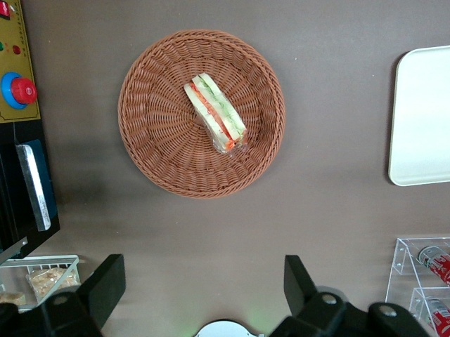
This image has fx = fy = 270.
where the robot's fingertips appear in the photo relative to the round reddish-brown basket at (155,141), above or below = below
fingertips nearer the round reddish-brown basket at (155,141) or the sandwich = the sandwich
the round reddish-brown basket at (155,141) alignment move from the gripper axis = left 0.126 m, up 0.050 m
